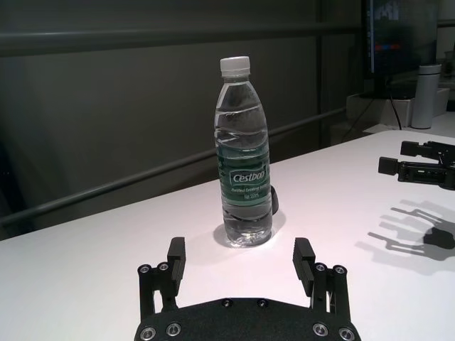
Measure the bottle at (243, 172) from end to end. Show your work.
Actual span ≈ 22.9 cm
Edge pixels: (236, 57), (248, 245)
Span in pixels = sqrt((248 - 236)^2 + (245 - 57)^2) = 188 px
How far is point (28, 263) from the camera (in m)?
0.386
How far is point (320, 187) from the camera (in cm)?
50.4
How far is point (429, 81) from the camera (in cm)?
94.3
